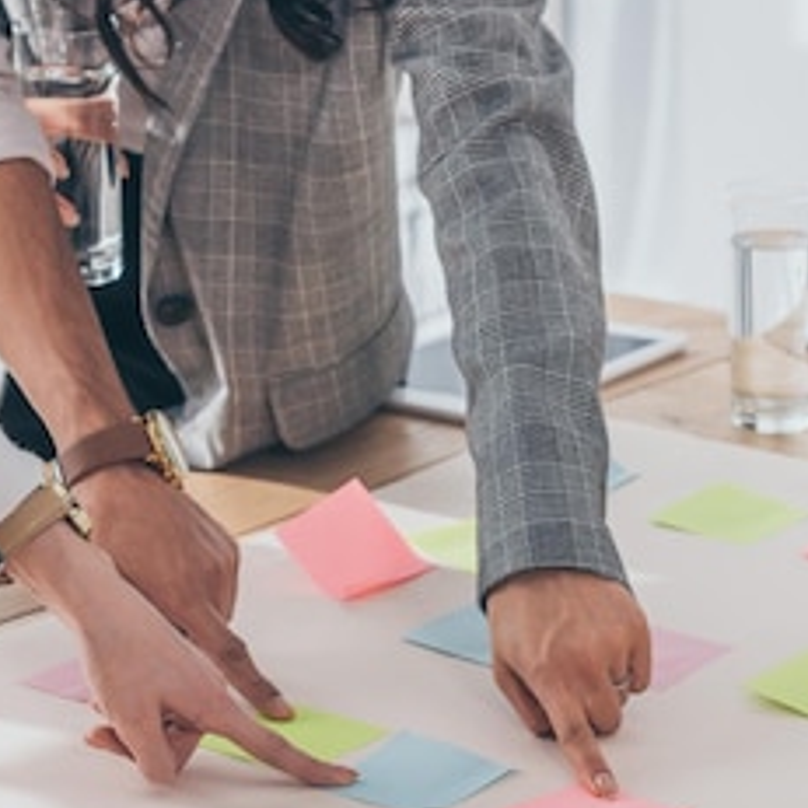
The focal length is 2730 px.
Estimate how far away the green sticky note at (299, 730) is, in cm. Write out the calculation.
Edge pixels: (202, 738), (378, 743)
True size ≈ 9.7 cm
Size in the image = √((378 − 202)² + (743 − 738)²) = 176 px
Distance from the camera = focal length × true size / size in the image = 2730 × 9.7 / 176 = 150.5 cm
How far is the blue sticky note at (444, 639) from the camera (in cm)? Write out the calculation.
Edge pixels: (407, 635), (491, 658)
True size ≈ 5.3 cm
Size in the image = √((491 − 407)² + (658 − 635)²) = 87 px
Distance from the camera = focal length × true size / size in the image = 2730 × 5.3 / 87 = 166.3 cm
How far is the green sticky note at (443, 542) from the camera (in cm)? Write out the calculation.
Edge pixels: (409, 541), (476, 541)
True size ≈ 4.4 cm
Size in the image = 476 − 409 = 67 px
Distance from the camera = focal length × true size / size in the image = 2730 × 4.4 / 67 = 179.3 cm
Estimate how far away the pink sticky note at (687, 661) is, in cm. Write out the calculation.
Edge pixels: (652, 653), (725, 653)
True size ≈ 4.3 cm
Size in the image = 725 − 652 = 73 px
Distance from the camera = focal length × true size / size in the image = 2730 × 4.3 / 73 = 160.8 cm
